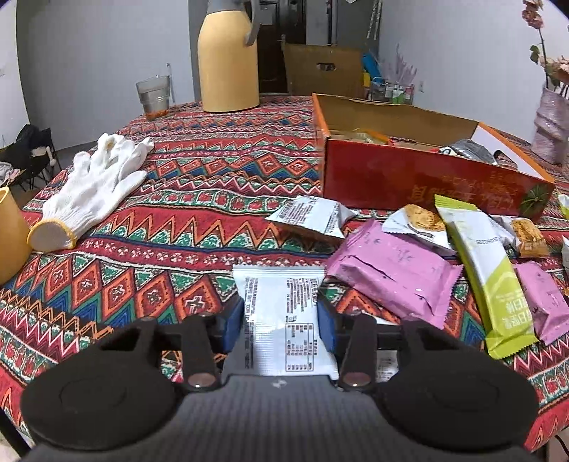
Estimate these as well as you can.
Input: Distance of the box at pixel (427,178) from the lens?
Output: 221 mm.
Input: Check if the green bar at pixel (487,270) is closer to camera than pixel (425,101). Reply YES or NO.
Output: YES.
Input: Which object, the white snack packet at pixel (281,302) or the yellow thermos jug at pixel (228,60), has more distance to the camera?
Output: The yellow thermos jug.
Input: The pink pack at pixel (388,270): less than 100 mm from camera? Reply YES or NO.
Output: NO.
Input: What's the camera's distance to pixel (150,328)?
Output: 84 mm.
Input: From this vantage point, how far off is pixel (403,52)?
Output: 1751 mm.
